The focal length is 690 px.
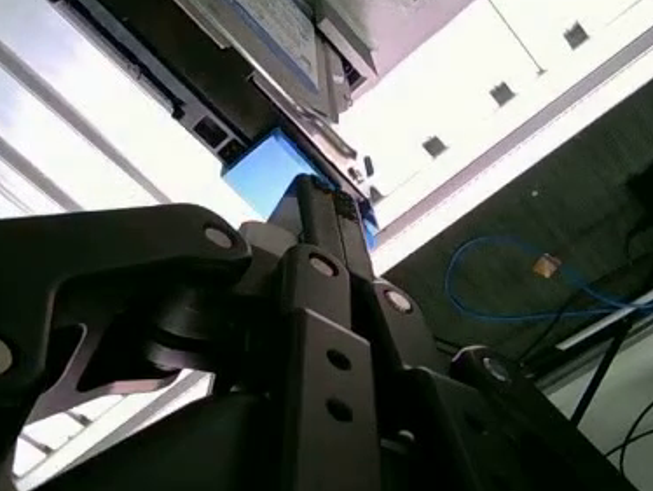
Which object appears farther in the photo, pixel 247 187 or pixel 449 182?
pixel 449 182

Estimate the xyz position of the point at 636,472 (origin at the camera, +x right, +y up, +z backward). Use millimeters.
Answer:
(659, -485, -1512)

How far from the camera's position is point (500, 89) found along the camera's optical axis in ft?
1.105

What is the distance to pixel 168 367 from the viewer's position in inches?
4.27

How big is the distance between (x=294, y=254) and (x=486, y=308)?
133.9cm

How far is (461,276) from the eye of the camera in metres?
1.370

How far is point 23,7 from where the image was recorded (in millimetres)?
303

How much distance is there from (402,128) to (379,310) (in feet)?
0.773

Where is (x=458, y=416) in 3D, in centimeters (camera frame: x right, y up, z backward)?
(1.8, -2.3, -9.4)

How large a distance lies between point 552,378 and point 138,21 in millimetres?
1357

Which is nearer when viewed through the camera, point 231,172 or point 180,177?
point 231,172

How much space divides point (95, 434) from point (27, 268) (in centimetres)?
39.2

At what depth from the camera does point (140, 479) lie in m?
0.070

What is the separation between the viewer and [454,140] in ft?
1.146

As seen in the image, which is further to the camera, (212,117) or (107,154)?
(107,154)

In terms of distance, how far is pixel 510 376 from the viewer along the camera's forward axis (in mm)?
122

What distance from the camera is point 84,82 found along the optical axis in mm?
323

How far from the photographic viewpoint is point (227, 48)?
0.543 ft

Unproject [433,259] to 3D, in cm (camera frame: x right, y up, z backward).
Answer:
(20.3, -2.7, -134.4)

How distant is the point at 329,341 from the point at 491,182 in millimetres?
280

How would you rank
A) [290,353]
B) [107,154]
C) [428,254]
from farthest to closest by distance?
1. [428,254]
2. [107,154]
3. [290,353]

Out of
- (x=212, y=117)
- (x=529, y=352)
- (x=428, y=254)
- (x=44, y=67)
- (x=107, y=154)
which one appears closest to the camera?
(x=212, y=117)

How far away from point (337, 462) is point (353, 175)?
0.399ft
